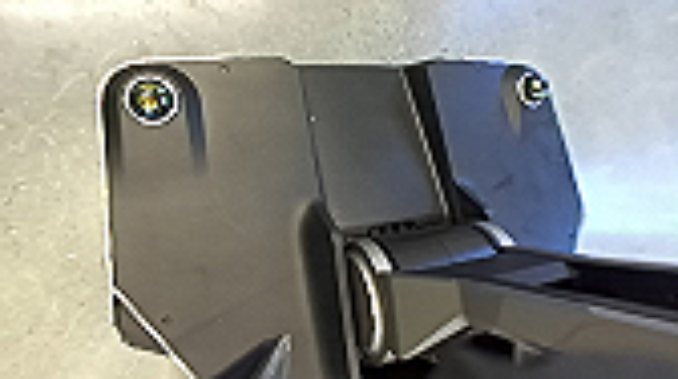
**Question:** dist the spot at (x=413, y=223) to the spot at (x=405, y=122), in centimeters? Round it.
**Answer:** 15 centimeters

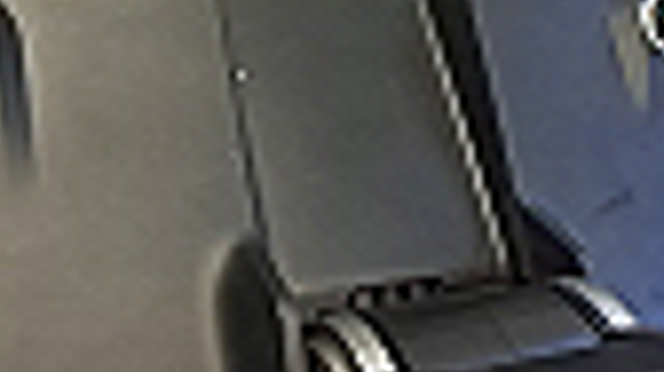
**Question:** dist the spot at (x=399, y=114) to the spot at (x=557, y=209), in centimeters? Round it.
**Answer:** 13 centimeters

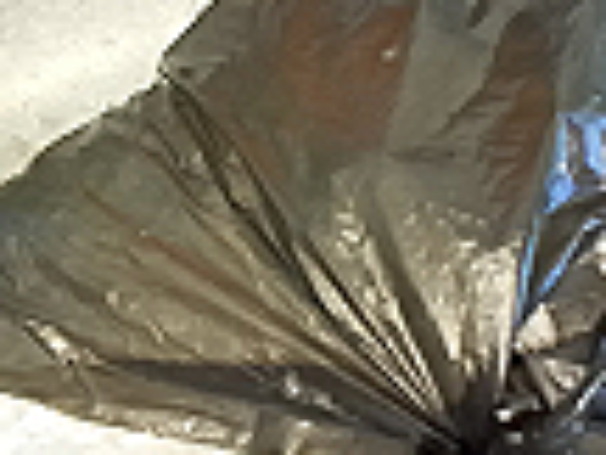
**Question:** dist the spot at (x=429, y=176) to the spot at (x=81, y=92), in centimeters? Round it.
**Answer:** 63 centimeters

